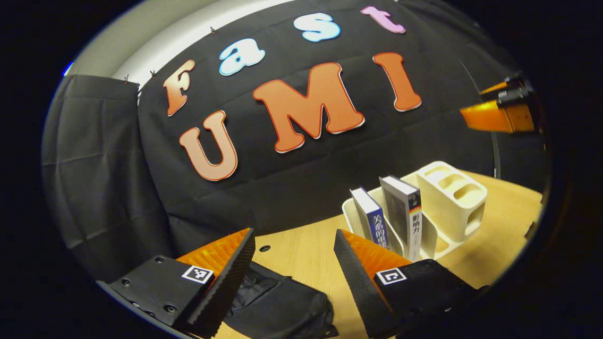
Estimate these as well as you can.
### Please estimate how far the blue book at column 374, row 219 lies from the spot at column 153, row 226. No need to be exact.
approx. 1.10 meters

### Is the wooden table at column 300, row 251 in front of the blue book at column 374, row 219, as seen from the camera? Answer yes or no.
no

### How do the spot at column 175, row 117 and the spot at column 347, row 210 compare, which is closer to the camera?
the spot at column 347, row 210

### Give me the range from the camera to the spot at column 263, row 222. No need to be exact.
approx. 0.82 meters

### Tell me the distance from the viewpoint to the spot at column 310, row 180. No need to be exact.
approx. 0.73 meters

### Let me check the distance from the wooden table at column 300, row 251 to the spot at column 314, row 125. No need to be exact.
approx. 0.57 meters

